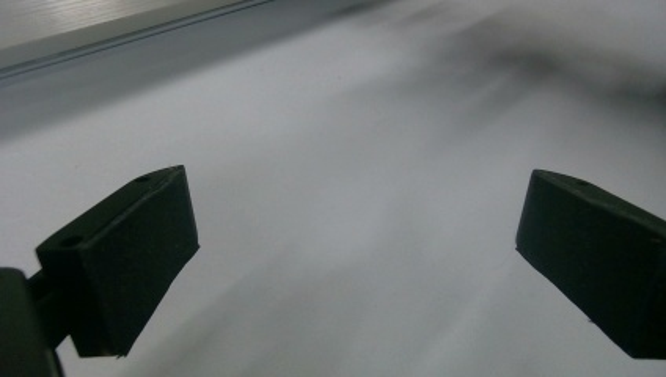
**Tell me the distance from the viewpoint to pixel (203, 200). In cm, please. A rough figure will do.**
Around 15 centimetres.

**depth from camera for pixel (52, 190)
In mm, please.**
Around 139 millimetres.

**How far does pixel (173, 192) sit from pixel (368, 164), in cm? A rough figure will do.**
Around 11 centimetres.

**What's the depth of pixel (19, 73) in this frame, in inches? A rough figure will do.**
Around 7 inches.

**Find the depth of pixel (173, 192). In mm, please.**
Around 78 millimetres.

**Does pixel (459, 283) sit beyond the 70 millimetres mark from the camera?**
Yes.

